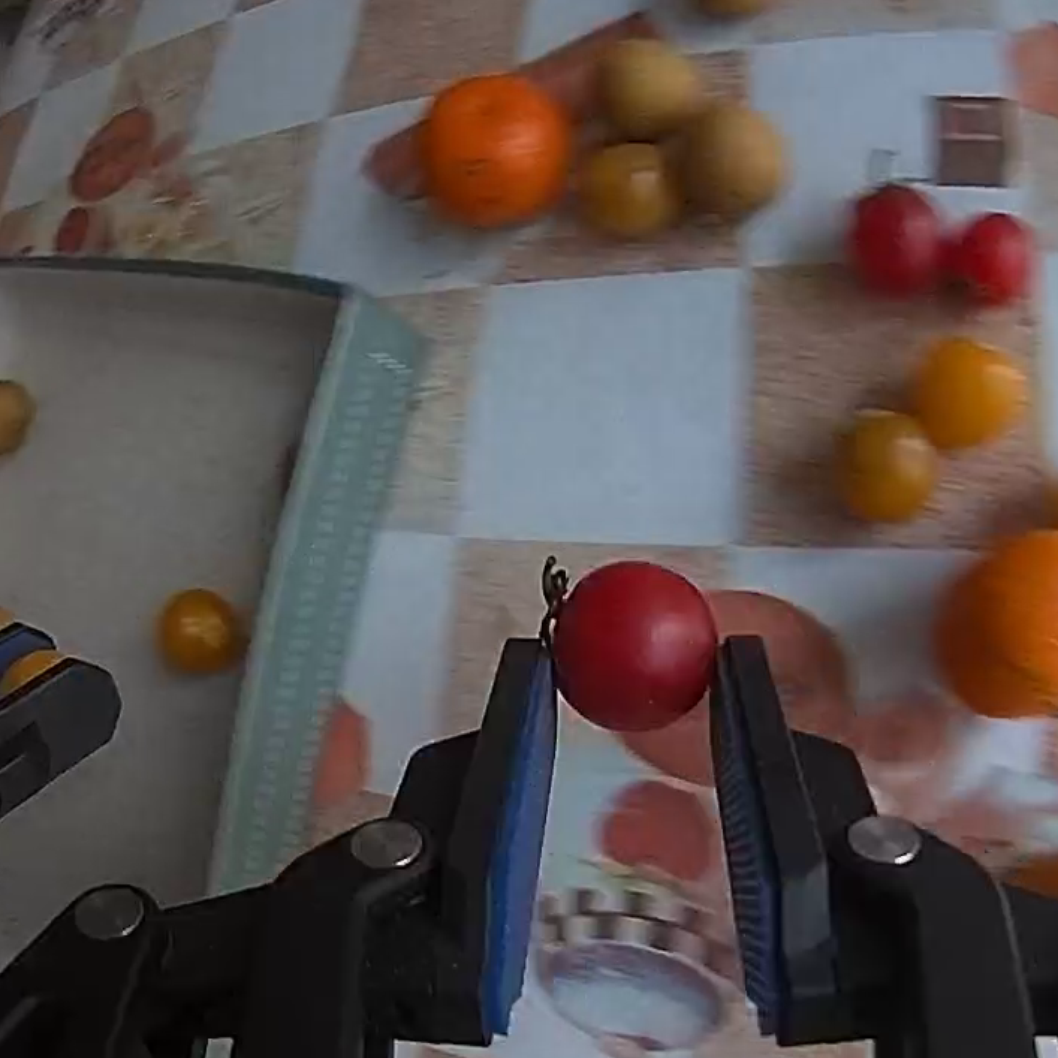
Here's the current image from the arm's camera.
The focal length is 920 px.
Input: After swapping the red cherry tomato at (994,250) with the small orange at (496,135), is the red cherry tomato at (994,250) on the right or left side of the small orange at (496,135), as seen by the camera?
Output: Left
Input: Would pushing the small orange at (496,135) away from the red cherry tomato at (994,250) send it rightward in this image?
Output: No
